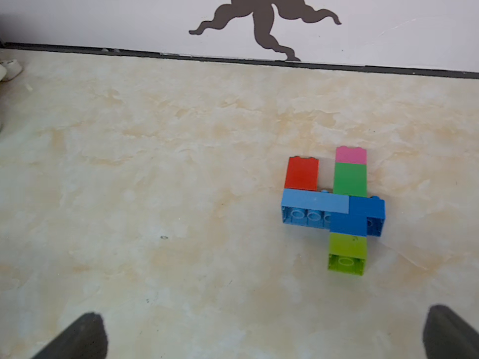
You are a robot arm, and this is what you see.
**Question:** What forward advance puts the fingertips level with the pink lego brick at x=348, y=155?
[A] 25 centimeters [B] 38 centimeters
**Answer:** [A]

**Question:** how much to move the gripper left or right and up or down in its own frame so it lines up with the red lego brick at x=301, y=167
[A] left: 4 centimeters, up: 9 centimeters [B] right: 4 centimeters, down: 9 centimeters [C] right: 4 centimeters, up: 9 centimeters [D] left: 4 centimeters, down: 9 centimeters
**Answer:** [B]

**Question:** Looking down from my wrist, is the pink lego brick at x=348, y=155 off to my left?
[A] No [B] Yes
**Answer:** [A]

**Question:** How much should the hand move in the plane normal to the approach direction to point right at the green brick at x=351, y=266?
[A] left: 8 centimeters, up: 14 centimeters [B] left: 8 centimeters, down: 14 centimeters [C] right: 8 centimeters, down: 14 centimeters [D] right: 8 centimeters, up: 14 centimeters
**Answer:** [C]

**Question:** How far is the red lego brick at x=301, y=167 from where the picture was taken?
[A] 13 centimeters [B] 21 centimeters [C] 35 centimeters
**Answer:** [C]

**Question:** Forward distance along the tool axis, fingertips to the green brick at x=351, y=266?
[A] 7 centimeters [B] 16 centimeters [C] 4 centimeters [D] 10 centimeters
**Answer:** [B]

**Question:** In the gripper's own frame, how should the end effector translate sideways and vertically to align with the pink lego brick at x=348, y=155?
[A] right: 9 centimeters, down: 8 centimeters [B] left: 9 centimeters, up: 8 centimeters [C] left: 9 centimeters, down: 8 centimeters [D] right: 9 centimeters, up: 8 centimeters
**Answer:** [A]

